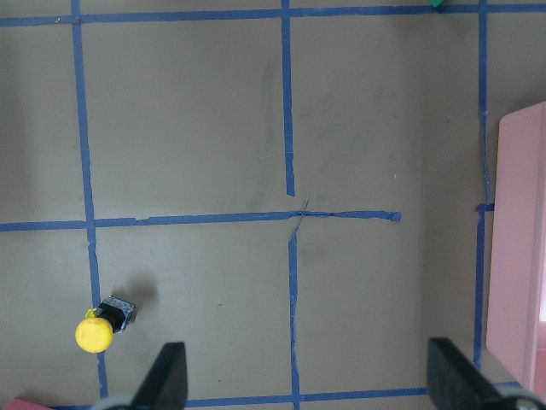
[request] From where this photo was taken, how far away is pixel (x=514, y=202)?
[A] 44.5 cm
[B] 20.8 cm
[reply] A
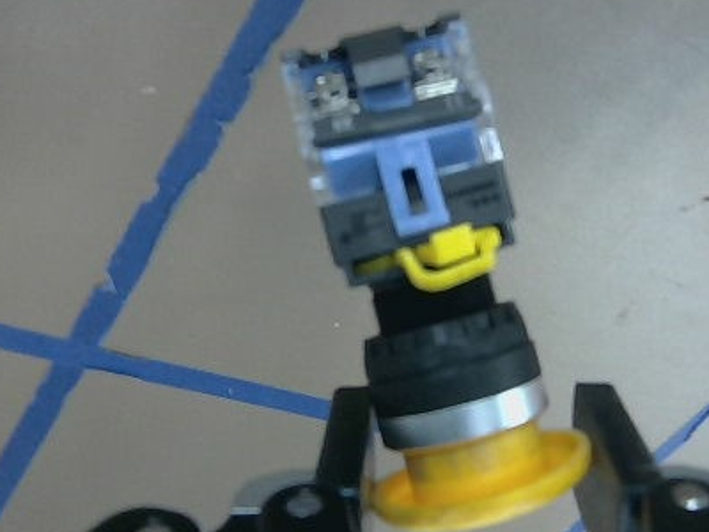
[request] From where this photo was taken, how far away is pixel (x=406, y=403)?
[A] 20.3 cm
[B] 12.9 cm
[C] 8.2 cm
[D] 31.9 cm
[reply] B
